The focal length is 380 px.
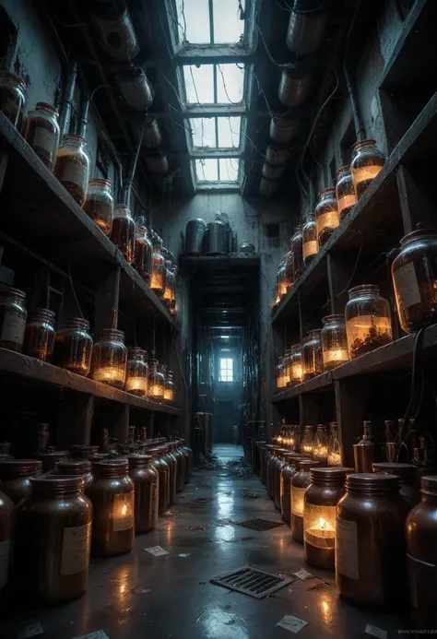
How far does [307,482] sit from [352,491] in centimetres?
104

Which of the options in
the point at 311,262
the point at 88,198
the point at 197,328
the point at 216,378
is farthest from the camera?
the point at 216,378

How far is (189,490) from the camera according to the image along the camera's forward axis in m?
5.78

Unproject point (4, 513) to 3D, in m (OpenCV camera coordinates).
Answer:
(-0.89, 0.81, 1.59)

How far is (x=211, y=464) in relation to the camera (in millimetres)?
9539

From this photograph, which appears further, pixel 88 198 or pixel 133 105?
pixel 133 105

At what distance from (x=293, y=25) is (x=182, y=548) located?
18.2 feet

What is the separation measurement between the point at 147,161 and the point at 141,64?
197 cm

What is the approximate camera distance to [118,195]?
665cm

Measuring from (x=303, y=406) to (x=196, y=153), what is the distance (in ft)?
19.7

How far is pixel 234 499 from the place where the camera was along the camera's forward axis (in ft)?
16.2

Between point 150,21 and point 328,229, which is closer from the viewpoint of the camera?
point 328,229

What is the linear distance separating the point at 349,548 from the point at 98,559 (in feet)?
5.04

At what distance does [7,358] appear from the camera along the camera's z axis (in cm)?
186

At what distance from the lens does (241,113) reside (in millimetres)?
6719

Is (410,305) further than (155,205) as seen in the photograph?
No

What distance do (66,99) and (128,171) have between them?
7.28ft

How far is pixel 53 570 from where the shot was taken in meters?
1.71

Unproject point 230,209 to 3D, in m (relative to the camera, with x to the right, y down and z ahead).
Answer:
(0.30, -2.60, 9.08)

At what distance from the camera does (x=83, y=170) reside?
301 centimetres

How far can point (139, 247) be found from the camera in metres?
4.79

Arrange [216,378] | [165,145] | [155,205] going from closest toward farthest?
[165,145] → [155,205] → [216,378]

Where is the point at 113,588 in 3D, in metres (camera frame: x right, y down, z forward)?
(-0.52, 1.35, 1.92)
